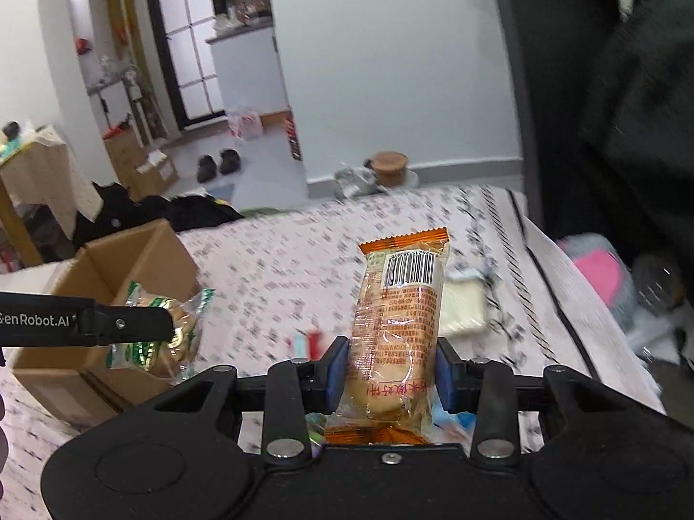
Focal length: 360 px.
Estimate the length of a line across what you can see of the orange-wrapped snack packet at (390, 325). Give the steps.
Actual size ≈ 3.2 cm
Edge pixels: (354, 321), (437, 331)
Size in pixels = √((437 - 354)² + (331 - 321)²) = 84 px
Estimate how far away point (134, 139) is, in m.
1.571
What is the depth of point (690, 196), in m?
0.180
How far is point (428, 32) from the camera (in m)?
1.067
